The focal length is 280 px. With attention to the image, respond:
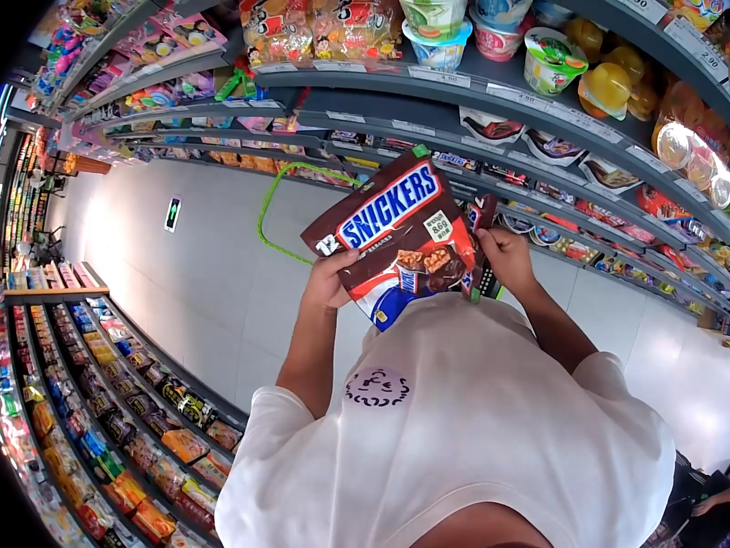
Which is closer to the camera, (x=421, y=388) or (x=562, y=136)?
(x=421, y=388)

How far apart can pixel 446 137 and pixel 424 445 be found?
61.2 cm

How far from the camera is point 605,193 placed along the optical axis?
1.481 ft

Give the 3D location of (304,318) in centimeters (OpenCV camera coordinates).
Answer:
(-9.4, 6.7, 42.2)

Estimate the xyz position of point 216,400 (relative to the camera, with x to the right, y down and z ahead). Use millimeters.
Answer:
(-1053, 865, 1616)

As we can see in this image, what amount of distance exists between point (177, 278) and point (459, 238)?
202.1 centimetres

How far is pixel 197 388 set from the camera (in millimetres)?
1630

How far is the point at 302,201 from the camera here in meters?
1.52

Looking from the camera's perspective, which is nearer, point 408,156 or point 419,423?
point 419,423

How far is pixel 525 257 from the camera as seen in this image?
383 mm

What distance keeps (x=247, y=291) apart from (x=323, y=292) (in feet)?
4.24

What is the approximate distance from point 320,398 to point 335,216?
10.84 inches

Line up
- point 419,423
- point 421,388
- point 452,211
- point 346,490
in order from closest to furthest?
point 346,490 → point 419,423 → point 421,388 → point 452,211

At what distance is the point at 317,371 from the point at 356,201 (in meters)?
0.26

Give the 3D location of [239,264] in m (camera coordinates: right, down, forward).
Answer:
(-0.742, -0.051, 1.549)

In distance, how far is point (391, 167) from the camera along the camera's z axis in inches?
14.99

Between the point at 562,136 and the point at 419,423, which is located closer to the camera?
the point at 419,423

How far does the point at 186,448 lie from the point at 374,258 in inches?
62.67

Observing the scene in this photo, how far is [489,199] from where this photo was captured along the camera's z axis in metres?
0.42

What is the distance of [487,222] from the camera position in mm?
423

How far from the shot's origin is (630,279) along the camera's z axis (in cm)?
91.8

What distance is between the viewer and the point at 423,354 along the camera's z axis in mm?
331

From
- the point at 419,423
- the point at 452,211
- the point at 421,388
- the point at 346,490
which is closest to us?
the point at 346,490
